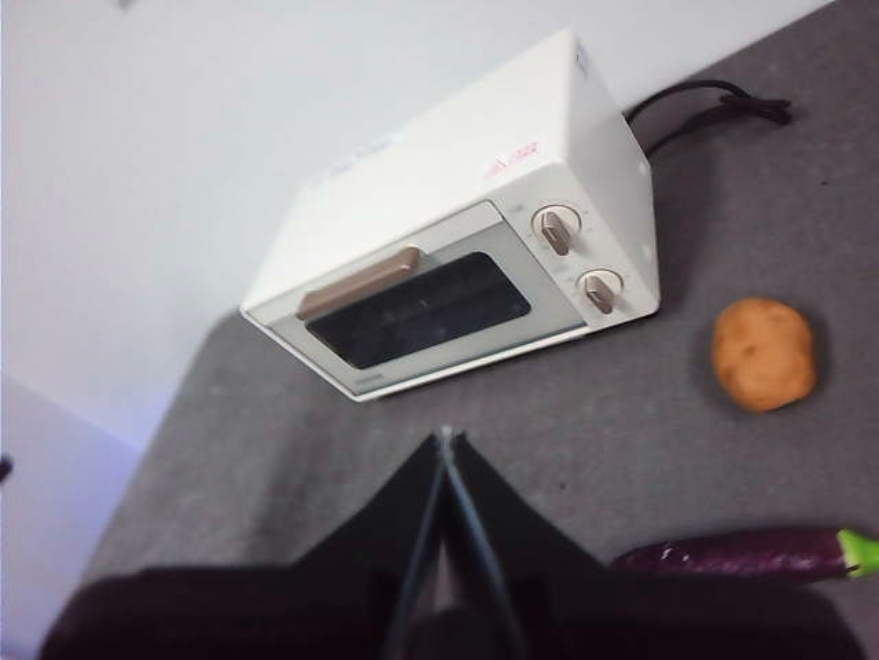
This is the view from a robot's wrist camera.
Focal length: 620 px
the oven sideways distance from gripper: Right by 1.0 centimeters
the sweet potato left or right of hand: Right
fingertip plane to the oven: 38.7 centimeters
